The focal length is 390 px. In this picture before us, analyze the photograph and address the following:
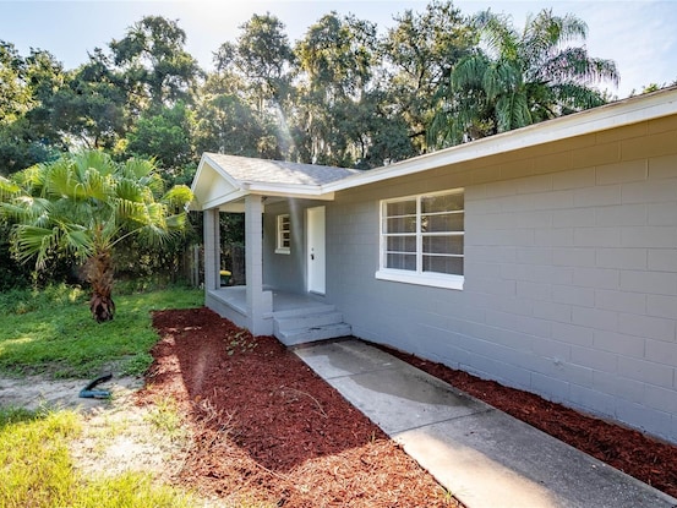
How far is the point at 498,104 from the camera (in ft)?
49.9

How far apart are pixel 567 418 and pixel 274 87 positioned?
71.0ft

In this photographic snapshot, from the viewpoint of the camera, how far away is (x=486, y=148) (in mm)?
4136

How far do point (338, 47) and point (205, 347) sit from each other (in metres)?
18.4

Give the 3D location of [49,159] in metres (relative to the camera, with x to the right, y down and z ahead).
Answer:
(-10.32, -3.37, 13.68)

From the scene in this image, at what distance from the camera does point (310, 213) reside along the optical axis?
29.5 feet

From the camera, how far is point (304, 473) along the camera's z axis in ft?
9.88

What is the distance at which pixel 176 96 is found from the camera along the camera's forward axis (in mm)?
22992

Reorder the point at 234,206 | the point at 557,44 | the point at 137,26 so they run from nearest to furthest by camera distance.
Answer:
the point at 234,206, the point at 557,44, the point at 137,26

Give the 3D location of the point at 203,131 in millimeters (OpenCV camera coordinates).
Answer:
(-6017, -5465, 17265)

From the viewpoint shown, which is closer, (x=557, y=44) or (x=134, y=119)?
(x=557, y=44)

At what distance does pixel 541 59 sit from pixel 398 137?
637cm

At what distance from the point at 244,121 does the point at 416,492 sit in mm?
18003

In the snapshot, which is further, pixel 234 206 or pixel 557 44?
pixel 557 44

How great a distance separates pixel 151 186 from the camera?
820 centimetres

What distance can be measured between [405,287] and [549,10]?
596 inches

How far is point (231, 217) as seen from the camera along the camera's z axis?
585 inches

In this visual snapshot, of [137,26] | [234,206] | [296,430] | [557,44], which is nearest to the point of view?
[296,430]

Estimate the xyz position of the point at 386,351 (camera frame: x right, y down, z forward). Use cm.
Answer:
(76, 157, 627)

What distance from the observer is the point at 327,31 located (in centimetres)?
2004

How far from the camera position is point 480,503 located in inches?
105

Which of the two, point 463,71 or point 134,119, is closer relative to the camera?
point 463,71

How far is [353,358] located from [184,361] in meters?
2.54
